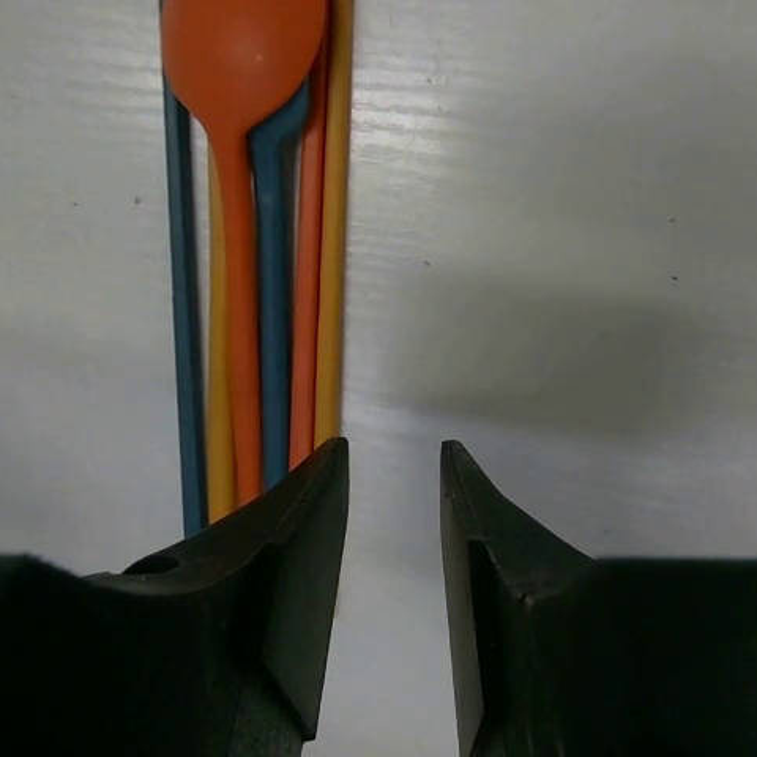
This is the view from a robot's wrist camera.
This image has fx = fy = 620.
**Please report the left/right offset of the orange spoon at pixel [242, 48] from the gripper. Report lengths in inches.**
1.3 in left.

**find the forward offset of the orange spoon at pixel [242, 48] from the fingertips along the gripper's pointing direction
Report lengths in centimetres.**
5.8 cm.

